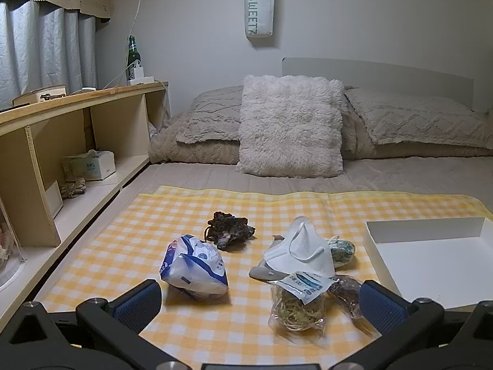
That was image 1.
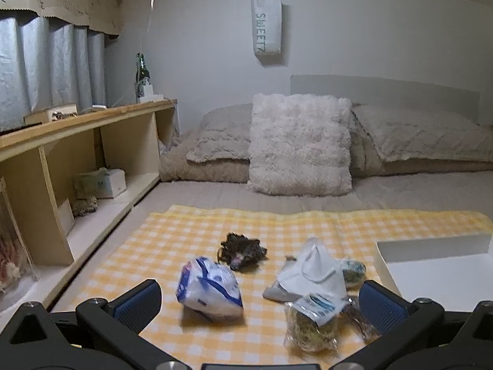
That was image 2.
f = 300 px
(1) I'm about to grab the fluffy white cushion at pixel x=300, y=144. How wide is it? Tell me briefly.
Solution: Roughly 34.9 cm.
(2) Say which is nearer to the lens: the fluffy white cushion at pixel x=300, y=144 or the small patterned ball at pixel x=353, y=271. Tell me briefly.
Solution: the small patterned ball
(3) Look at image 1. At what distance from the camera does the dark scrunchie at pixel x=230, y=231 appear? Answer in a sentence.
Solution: It's about 58.9 cm away.
